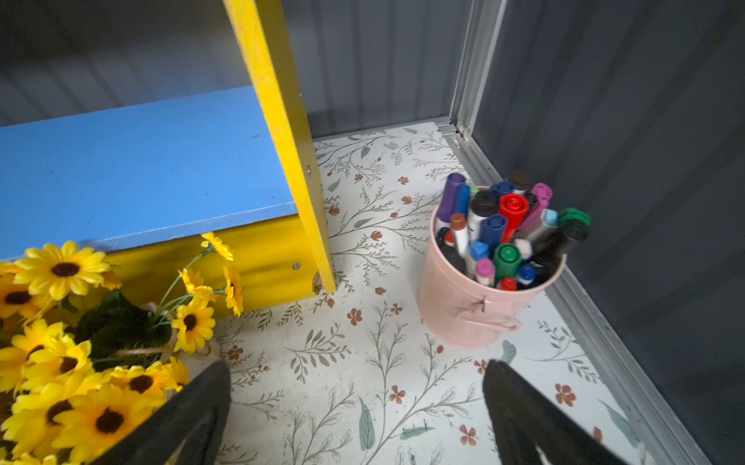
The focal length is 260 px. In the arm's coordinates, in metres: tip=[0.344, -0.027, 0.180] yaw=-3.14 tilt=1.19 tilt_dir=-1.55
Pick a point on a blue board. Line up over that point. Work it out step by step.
Blue board: pixel (148, 173)
Spot straight below the gripper: (373, 435)
Gap right in the picture ≈ -0.185 m
Gap up in the picture ≈ 0.153 m
Picture right, in the arm's axes = (cos(yaw), sin(yaw)) = (cos(-3.14), sin(-3.14)) = (-1.000, -0.002)
Picture up, in the arm's axes = (-sin(yaw), cos(yaw)) = (0.002, -1.000)
Move = gap right · picture right + gap up · picture up = -0.185 · (-1.000, -0.002) + 0.153 · (0.002, -1.000) = (0.185, -0.153) m
Target = tip + move = (0.344, -0.027) + (0.185, -0.153) = (0.529, -0.180) m
Distance to move = √(0.185² + (-0.153)²) = 0.240 m
Already lined up (within 0.02 m)? 0.240 ≥ 0.02, so no
